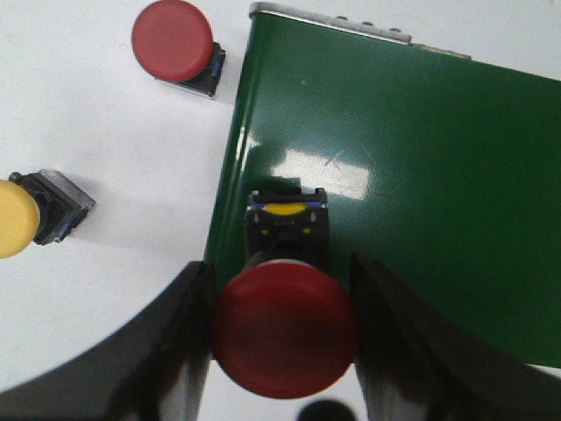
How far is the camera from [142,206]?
28.4 centimetres

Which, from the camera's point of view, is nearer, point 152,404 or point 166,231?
point 152,404

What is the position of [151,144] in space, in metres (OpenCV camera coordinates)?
(-0.085, -0.031, 0.281)

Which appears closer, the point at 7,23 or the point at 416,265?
the point at 416,265

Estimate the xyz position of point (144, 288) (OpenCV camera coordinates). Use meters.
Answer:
(-0.092, 0.065, 0.289)

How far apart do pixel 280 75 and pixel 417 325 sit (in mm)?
157

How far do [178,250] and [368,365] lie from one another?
20.2 centimetres

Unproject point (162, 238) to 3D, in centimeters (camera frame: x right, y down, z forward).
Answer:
(-7.9, 3.1, 28.6)

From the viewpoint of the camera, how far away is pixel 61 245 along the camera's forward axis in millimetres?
284

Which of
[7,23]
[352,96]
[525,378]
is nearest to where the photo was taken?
[525,378]

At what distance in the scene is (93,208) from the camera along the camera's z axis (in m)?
0.283

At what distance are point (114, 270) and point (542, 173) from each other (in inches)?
10.29

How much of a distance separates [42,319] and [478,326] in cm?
27.0

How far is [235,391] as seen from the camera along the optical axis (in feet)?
0.981

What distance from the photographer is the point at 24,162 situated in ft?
0.915

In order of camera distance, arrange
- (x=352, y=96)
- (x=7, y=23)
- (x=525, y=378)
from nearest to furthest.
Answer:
(x=525, y=378)
(x=352, y=96)
(x=7, y=23)

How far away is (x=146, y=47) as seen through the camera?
204 mm

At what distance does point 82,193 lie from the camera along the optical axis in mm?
278

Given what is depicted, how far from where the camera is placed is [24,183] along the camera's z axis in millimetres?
241

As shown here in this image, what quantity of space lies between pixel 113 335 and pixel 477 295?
202mm

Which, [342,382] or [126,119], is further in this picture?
[342,382]

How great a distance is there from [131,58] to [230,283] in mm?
215

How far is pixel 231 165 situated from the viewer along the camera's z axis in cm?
21.8
